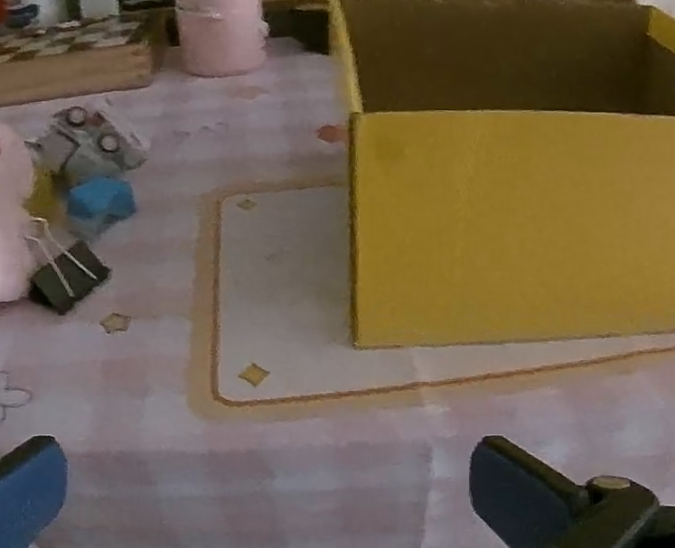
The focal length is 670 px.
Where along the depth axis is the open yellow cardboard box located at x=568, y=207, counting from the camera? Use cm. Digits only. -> 27.4
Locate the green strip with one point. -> not visible
